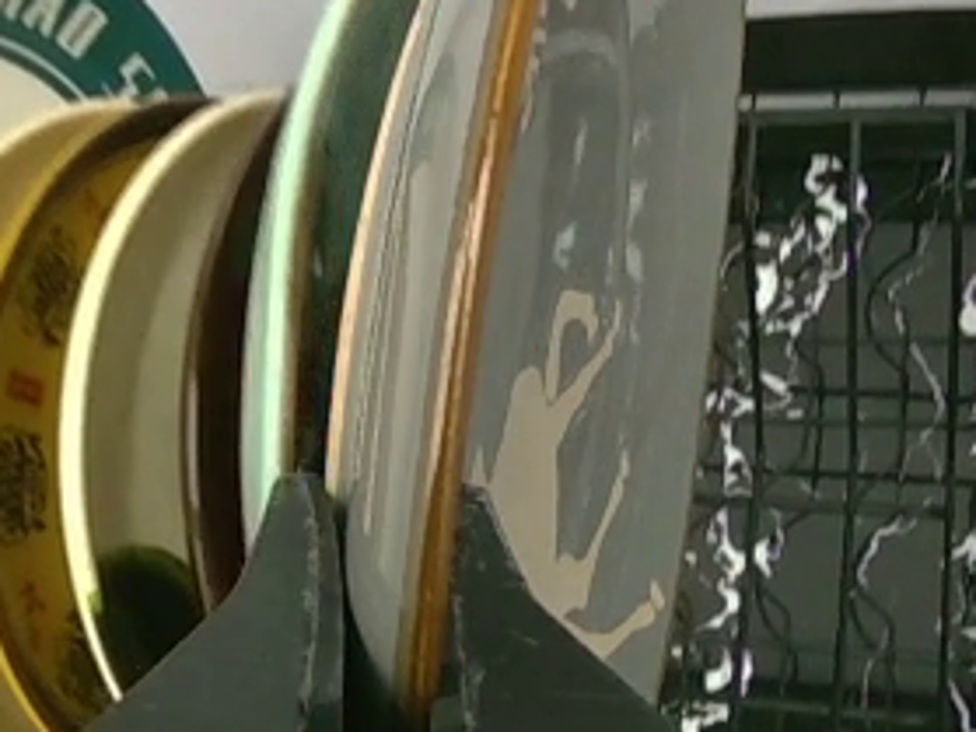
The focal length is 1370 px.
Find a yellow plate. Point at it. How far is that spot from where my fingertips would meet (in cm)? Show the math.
Where the fingertips would meet: pixel (407, 523), depth: about 14.9 cm
Yellow plate: pixel (19, 316), depth: about 24.6 cm
Forward = object depth - fingertip depth = 24.6 - 14.9 = 9.7 cm
Right of the fingertips: about -7.1 cm
Down from the fingertips: about -2.4 cm
Straight-line distance = sqrt(forward^2 + right^2 + down^2) = sqrt(9.7^2 + (-7.1)^2 + (-2.4)^2) = 12.3 cm
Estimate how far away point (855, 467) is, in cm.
53.2
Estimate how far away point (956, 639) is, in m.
0.493
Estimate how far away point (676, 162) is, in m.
0.210
